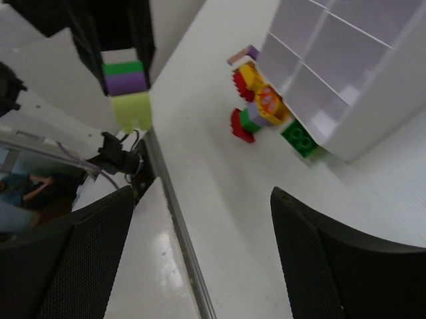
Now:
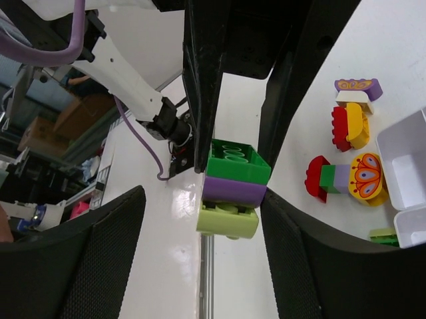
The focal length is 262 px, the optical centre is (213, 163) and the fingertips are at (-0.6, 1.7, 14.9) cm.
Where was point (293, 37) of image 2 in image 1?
out of view
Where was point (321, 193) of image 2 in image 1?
[247, 134]
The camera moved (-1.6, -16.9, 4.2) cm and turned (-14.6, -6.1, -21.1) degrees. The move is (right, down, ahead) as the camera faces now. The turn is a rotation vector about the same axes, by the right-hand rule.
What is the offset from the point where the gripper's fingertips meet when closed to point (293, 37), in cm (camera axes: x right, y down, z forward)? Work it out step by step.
Match in image 1: out of view, so can't triangulate
Depth ~ 13.0 cm
Right of the camera = (x - centre x) * depth / focal length = (293 - 213) * 13.0 / 262 = 4.0 cm
Down from the camera = (y - centre y) * depth / focal length = (37 - 163) * 13.0 / 262 = -6.3 cm
From the fingertips = (right, down, depth) - fingertips = (4.0, -6.3, 13.0) - (-0.6, 1.7, 14.9) = (4.6, -8.0, -1.9) cm
Would the fingertips close on that exact spot? no
